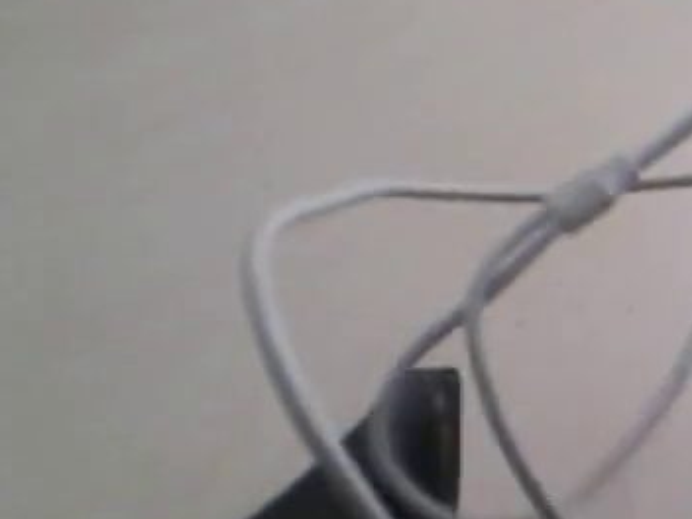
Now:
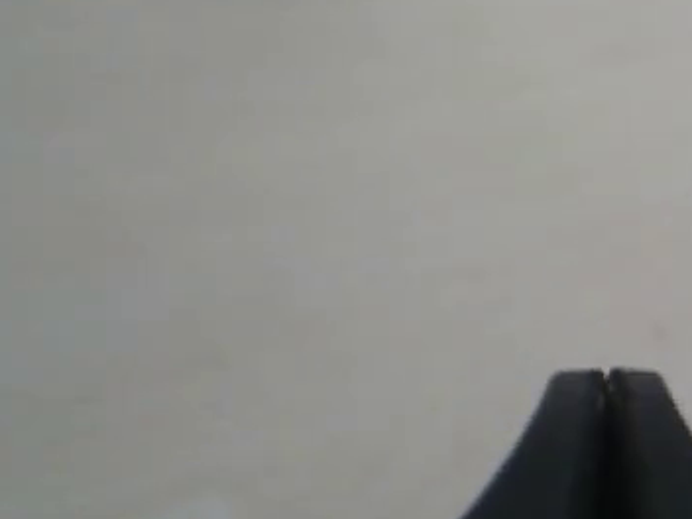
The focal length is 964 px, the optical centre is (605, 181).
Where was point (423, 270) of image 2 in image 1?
[242, 203]
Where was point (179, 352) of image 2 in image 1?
out of view
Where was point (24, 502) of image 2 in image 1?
out of view
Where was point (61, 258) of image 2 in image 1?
out of view
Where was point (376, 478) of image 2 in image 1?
[214, 472]
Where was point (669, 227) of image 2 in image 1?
[518, 112]
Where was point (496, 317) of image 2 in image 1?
[332, 253]
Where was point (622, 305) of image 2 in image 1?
[471, 218]
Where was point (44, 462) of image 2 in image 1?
out of view
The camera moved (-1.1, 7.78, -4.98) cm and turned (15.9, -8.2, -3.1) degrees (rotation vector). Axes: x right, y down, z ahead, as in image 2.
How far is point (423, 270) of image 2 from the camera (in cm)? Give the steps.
In image 1: (242, 203)
Lens distortion: small
Corrected for the turn = (242, 203) rotated by (-15.9, 8.2, 3.1) degrees = (373, 456)
Parallax in y = 456 - 270 = 186 px
Pixels from centre = 456 - 181 = 275 px
Depth = (focal length · move down - pixels from centre · move ahead) / parallax = (964 · 7.78 - 275 · (-4.98)) / 186 = (7499.92 - (-1369.5)) / 186 = 8869.42 / 186 = 47.7 cm
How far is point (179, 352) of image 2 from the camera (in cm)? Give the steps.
In image 1: out of view, so can't triangulate
Estimated depth ≈ 40.2 cm
